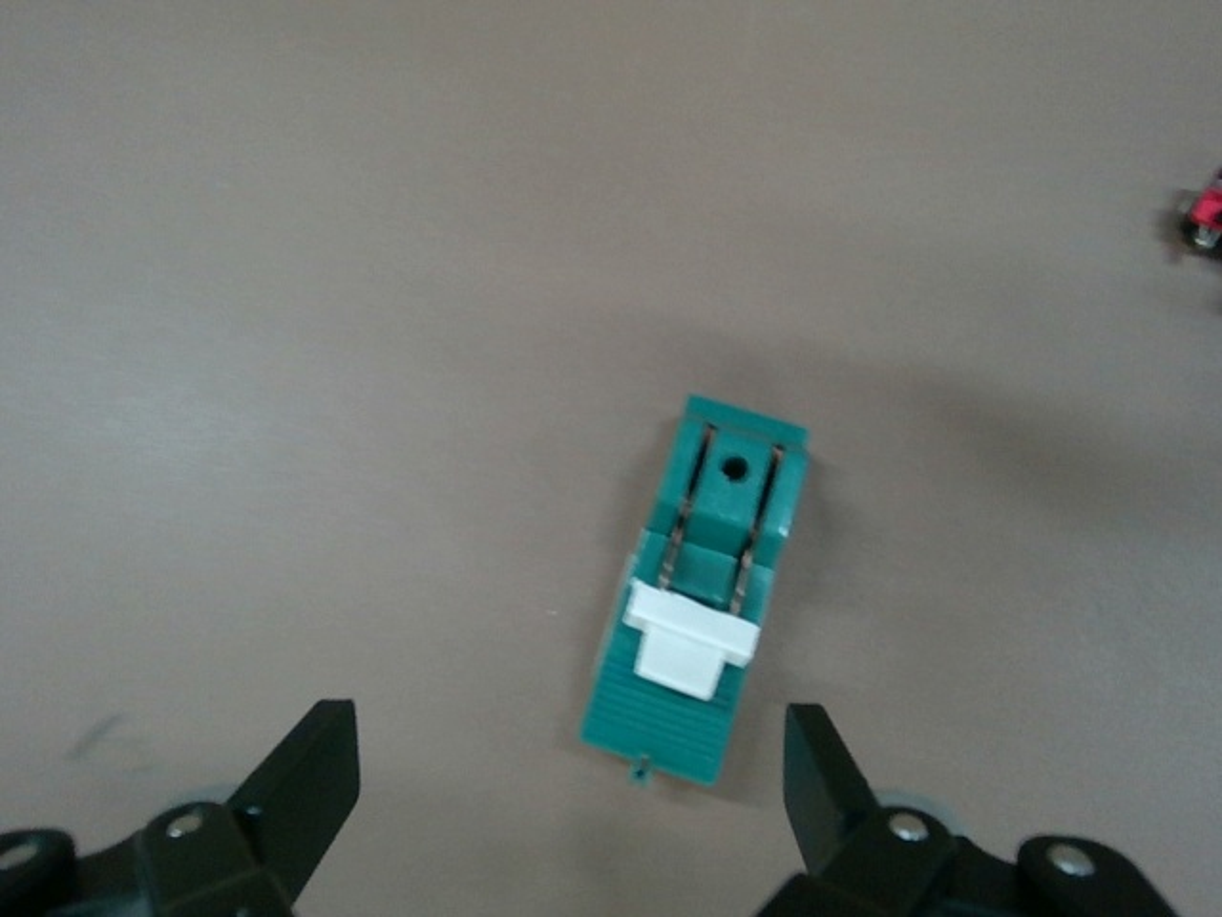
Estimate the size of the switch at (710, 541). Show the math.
Actual span ≈ 12.2 cm
Edge pixels: (639, 778), (750, 411)
Apparent span = sqrt((750 - 639)^2 + (778 - 411)^2) = 383 px
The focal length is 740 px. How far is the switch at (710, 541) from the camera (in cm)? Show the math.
Distance from the camera = focal length * actual span / apparent span = 740 * 12.2 / 383 = 23.6 cm
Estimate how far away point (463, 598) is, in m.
0.262
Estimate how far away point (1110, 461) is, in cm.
27.2
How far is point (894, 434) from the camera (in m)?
0.276
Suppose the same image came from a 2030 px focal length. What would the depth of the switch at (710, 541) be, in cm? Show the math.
Distance from the camera = focal length * actual span / apparent span = 2030 * 12.2 / 383 = 64.7 cm
